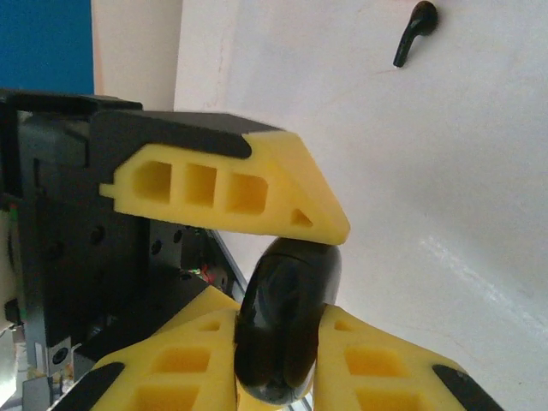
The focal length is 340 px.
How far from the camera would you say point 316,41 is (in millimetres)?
250

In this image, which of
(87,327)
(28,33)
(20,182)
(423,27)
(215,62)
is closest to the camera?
(20,182)

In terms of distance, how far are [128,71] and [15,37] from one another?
161mm

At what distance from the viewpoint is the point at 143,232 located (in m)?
0.130

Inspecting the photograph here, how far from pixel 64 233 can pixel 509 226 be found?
171 mm

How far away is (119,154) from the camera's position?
84 mm

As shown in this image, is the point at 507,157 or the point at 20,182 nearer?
the point at 20,182

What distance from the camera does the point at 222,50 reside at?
0.404m

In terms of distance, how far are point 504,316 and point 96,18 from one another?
656mm

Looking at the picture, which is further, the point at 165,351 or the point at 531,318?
the point at 531,318

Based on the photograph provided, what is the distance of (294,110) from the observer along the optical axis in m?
0.281

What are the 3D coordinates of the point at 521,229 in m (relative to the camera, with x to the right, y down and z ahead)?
(0.105, 0.010, 0.141)

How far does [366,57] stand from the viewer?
0.210m

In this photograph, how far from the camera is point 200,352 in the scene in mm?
68

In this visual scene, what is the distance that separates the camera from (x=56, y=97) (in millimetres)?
98

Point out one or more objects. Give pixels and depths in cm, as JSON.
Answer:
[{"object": "white table", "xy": [445, 215], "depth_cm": 17.0}, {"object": "dark earbud", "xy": [415, 29], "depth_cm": 16.8}]

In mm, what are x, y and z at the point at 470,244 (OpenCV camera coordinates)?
(95, 19, 160)

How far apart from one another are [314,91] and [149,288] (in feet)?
0.618
